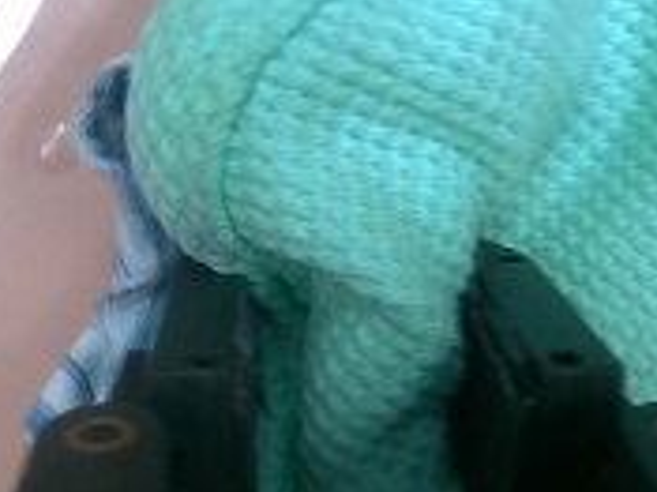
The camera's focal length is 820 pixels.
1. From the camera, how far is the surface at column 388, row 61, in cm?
8.8 cm
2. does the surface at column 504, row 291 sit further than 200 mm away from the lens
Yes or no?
no
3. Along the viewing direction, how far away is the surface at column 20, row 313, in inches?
4.6 in
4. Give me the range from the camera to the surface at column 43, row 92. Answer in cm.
11.4 cm
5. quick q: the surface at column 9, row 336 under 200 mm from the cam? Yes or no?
yes
